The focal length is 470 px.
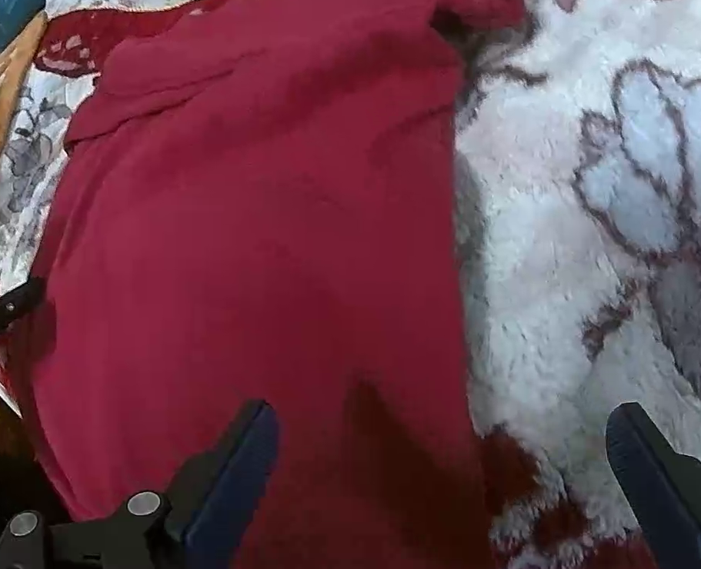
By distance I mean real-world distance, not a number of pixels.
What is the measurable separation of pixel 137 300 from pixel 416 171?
0.139 metres

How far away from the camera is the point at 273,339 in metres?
0.165

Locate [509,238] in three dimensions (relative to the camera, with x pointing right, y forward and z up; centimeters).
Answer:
(5.1, 14.6, 1.5)

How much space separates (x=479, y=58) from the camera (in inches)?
7.60

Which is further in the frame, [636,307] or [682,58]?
[682,58]

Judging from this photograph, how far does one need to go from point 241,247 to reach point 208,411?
2.55 inches

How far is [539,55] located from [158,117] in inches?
9.96

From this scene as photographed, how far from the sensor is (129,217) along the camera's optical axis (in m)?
0.234

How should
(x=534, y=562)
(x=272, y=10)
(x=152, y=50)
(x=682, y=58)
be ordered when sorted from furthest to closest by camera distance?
(x=152, y=50), (x=272, y=10), (x=682, y=58), (x=534, y=562)

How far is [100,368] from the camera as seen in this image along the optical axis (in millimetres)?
210

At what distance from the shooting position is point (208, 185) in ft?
0.704

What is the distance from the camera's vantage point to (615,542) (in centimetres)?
10.4

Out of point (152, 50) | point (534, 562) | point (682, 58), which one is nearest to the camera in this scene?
point (534, 562)

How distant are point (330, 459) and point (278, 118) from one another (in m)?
0.148

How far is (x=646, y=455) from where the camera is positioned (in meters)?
0.077

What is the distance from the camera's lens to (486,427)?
0.131m

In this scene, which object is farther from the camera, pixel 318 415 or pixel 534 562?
pixel 318 415

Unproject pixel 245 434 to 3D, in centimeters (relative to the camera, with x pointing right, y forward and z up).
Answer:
(-2.4, 10.0, -3.3)

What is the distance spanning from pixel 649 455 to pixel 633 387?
0.043 meters

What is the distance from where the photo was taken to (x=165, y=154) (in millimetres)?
242

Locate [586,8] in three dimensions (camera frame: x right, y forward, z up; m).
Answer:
(0.109, 0.181, 0.137)

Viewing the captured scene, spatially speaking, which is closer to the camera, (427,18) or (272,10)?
(427,18)

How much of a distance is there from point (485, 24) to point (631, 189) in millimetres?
94
